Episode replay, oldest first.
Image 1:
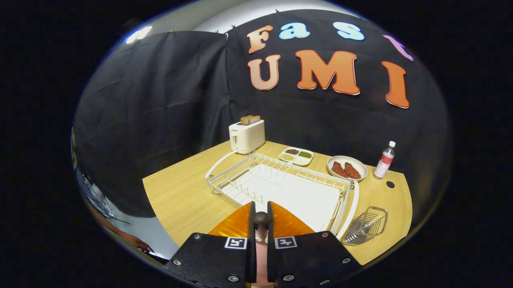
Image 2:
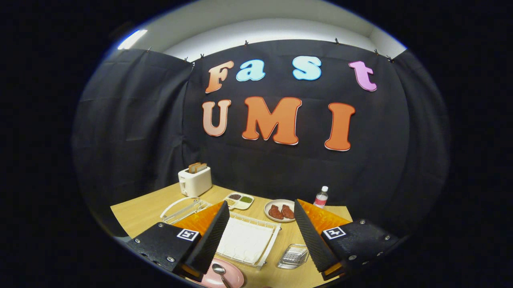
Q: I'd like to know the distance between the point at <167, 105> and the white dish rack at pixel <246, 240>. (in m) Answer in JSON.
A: {"value_m": 1.138}
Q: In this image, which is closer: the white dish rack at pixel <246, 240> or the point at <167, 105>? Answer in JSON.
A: {"value": "white dish rack at pixel <246, 240>"}
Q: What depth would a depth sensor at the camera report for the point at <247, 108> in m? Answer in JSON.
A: {"value_m": 0.767}
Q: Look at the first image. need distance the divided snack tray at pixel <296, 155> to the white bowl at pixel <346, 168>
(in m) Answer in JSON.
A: {"value_m": 0.250}
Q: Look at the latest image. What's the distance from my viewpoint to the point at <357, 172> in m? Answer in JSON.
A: {"value_m": 0.570}
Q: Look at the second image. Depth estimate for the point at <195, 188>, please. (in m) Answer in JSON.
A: {"value_m": 0.615}
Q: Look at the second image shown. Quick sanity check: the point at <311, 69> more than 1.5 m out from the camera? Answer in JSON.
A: {"value": false}
